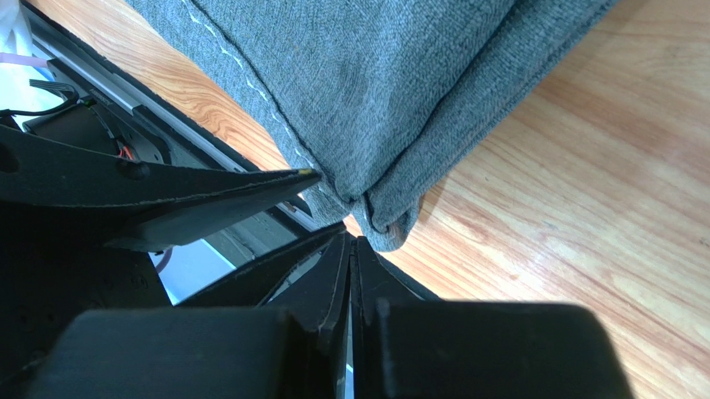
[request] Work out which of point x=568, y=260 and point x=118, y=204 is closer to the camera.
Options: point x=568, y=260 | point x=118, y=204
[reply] point x=118, y=204
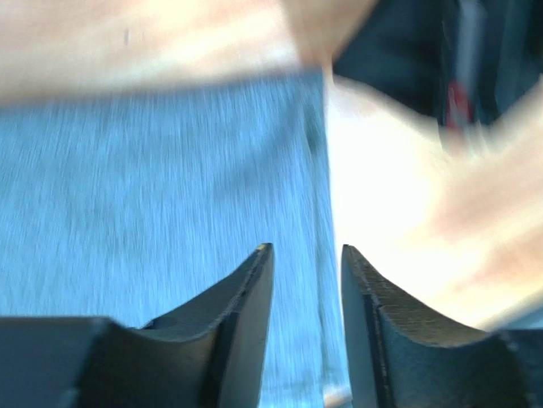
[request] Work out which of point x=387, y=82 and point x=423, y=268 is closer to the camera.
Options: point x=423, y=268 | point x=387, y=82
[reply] point x=387, y=82
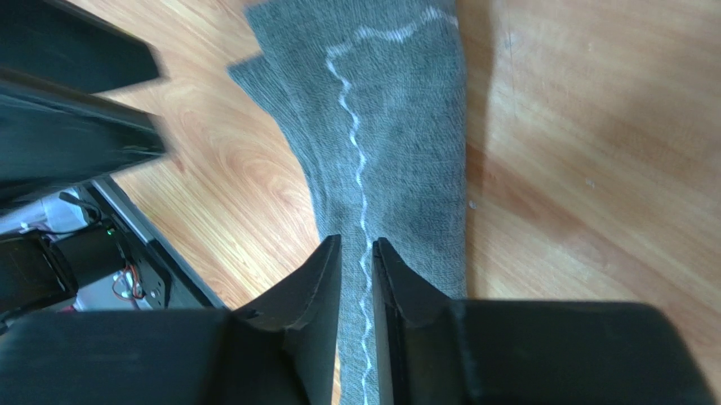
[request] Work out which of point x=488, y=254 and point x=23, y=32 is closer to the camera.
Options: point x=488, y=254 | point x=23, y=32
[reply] point x=23, y=32
